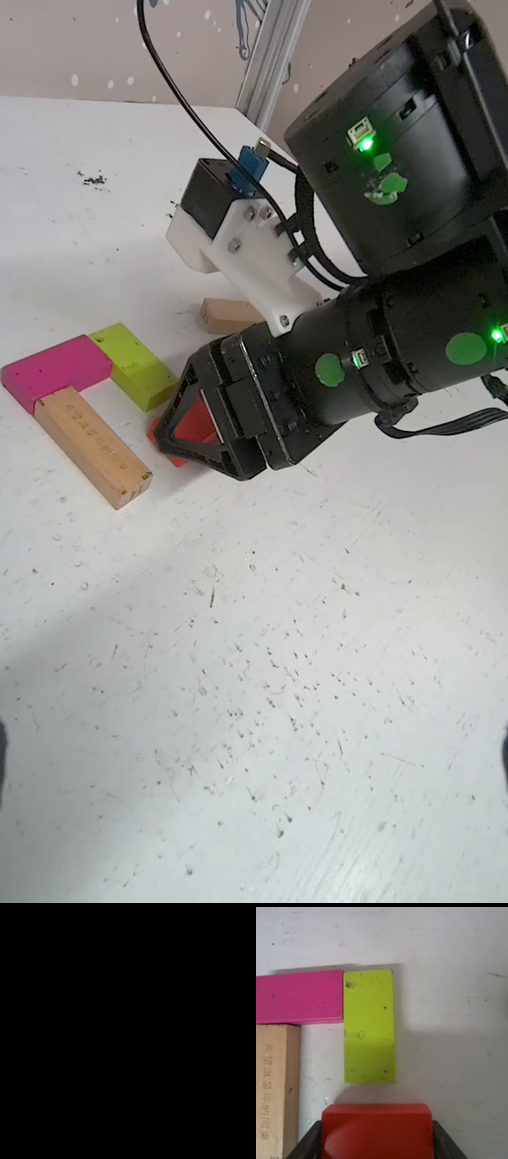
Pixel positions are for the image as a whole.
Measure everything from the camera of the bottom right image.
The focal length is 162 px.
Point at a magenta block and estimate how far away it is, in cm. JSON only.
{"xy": [297, 996], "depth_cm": 9.8}
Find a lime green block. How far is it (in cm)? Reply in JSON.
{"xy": [369, 1024], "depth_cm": 9.2}
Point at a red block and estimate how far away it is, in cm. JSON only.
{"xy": [377, 1138], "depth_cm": 8.4}
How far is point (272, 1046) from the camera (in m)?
0.098
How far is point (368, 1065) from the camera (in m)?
0.090
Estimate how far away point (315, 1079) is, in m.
0.107
